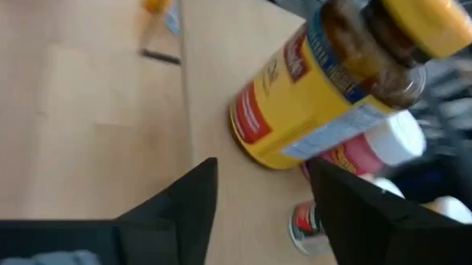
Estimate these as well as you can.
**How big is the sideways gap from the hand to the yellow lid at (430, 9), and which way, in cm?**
6.4 cm to the right.

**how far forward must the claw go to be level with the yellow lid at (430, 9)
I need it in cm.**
Approx. 1.3 cm.

